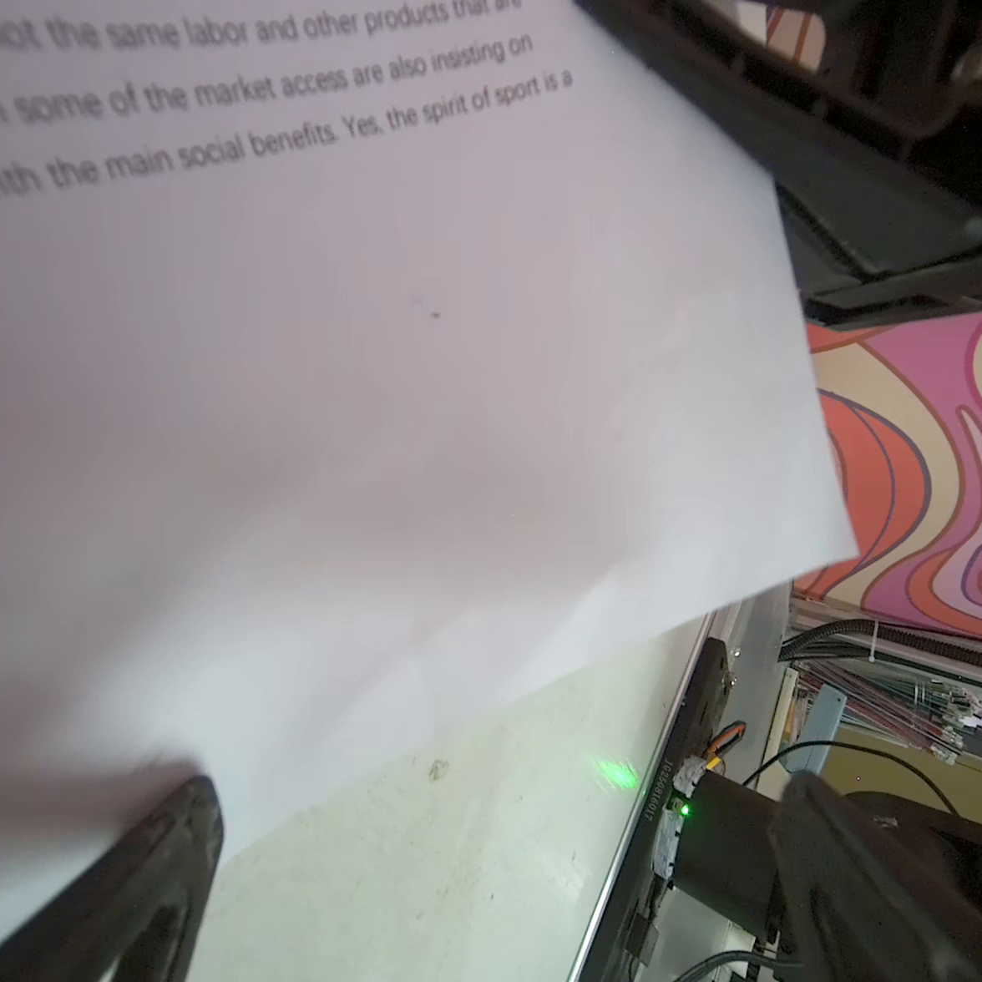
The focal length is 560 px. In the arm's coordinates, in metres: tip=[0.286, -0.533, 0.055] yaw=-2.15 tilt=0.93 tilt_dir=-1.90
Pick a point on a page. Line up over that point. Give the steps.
Page: pixel (250, 387)
Going straight down, the gripper lands at: (340, 721)
Gap right in the image ≈ -0.014 m
Gap up in the image ≈ 0.066 m
Image right, in the arm's axes = (cos(yaw), sin(yaw)) = (cos(-2.15), sin(-2.15)) = (-0.547, -0.837)
Image up, in the arm's axes = (-sin(yaw), cos(yaw)) = (0.837, -0.547)
Move = gap right * image right + gap up * image up = -0.014 * (-0.547, -0.837) + 0.066 * (0.837, -0.547) = (0.063, -0.024) m
Goal = tip + move = (0.286, -0.533) + (0.063, -0.024) = (0.349, -0.557) m
Length of the move = sqrt(0.063^2 + (-0.024)^2) = 0.067 m
Lined up before the move (within 0.02 m)? 0.067 >= 0.02, so no
